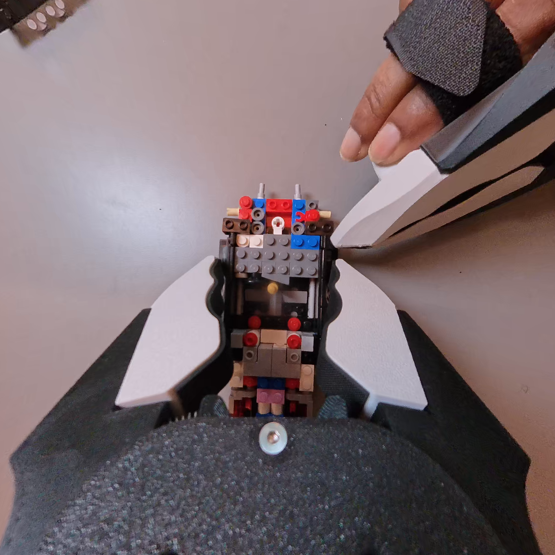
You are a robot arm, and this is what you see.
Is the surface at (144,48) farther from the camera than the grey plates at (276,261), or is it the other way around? The surface at (144,48) is more distant.
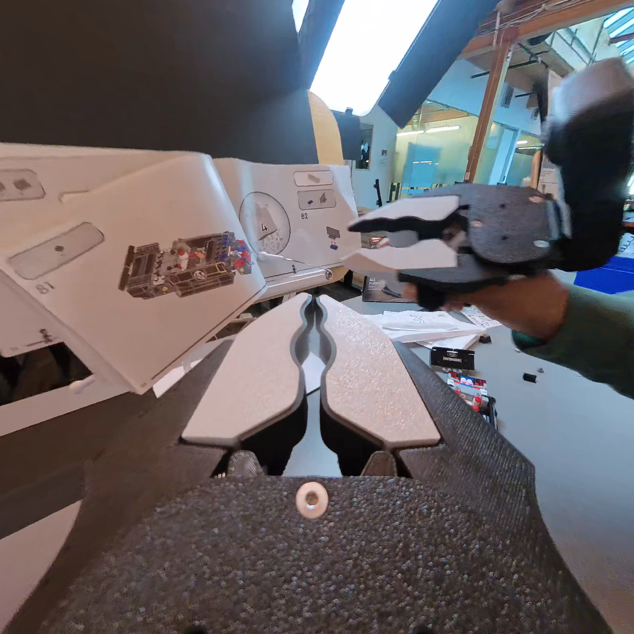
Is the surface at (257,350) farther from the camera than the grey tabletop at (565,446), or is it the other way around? The grey tabletop at (565,446) is more distant.
